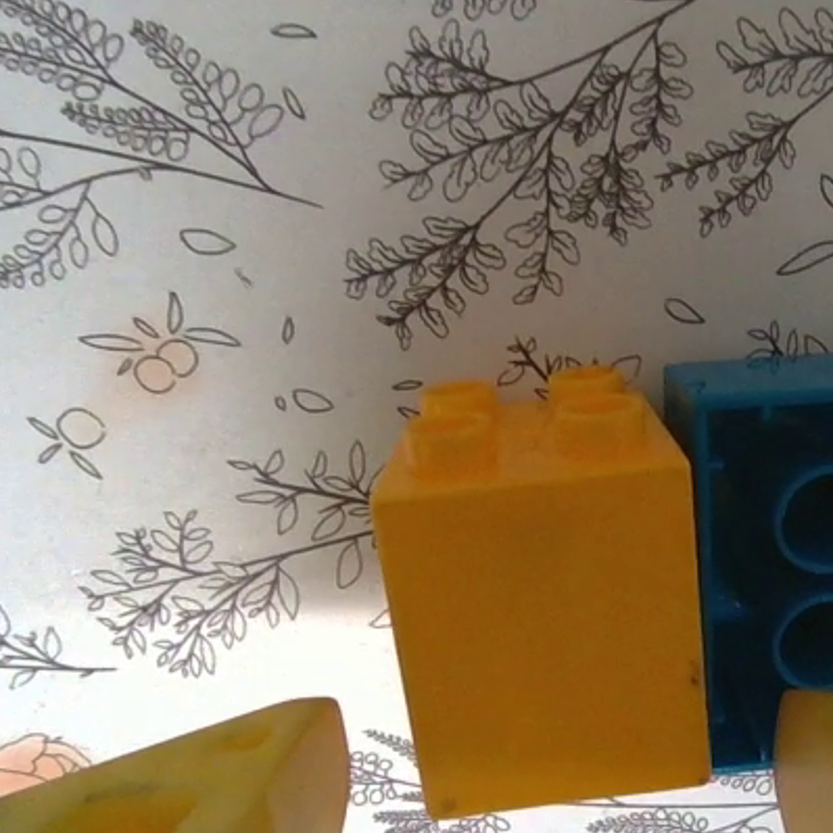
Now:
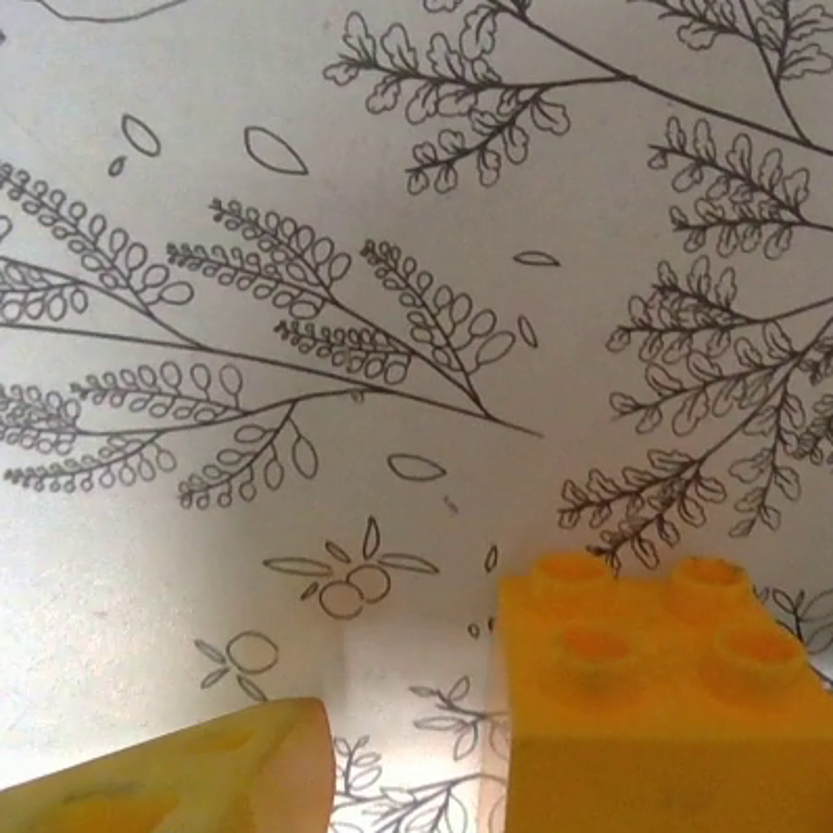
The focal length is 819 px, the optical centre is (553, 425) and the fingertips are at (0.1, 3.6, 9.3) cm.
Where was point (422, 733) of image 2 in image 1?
[246, 508]
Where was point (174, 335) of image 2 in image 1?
out of view
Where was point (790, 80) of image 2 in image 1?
out of view
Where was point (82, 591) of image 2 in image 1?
out of view
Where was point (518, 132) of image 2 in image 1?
out of view
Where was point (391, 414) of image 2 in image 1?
[178, 190]
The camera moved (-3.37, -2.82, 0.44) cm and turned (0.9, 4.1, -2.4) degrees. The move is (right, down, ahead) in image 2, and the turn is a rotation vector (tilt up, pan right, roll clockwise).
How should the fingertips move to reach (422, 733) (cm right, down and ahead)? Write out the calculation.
In image 1: (246, 508)
Lens distortion: small
Corrected for the turn = (246, 508) rotated by (-0.9, -4.1, 2.4) degrees = (173, 509)
Disparity in x = 173 - 422 = -249 px
Pixels from centre = 173 - 553 = -380 px
Depth = (focal length × move right - pixels from centre × move ahead) / disparity = (819 × (-3.37) - (-380) × 0.44) / (-249) = (-2760.03 - (-167.2)) / (-249) = -2592.83 / (-249) = 10.4 cm
Right of the camera = (x - centre x) × depth / focal length = (422 - 553) × 10.4 / 819 = -1.7 cm
Down from the camera = (y - centre y) × depth / focal length = (733 - 425) × 10.4 / 819 = 3.9 cm
Offset = (right, down, depth) - fingertips = (-1.7, 3.9, 10.4) - (0.1, 3.6, 9.3) = (-1.8, 0.3, 1.1) cm
Between the fingers? maybe
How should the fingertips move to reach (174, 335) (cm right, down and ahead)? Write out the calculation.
In image 1: out of view, so can't triangulate
Depth ≈ 8.7 cm
Right of the camera = (x - centre x) × depth / focal length = (174 - 553) × 8.7 / 819 = -4.0 cm
Down from the camera = (y - centre y) × depth / focal length = (335 - 425) × 8.7 / 819 = -1.0 cm
Offset = (right, down, depth) - fingertips = (-4.0, -1.0, 8.7) - (0.1, 3.6, 9.3) = (-4.1, -4.6, -0.6) cm
Between the fingers? no
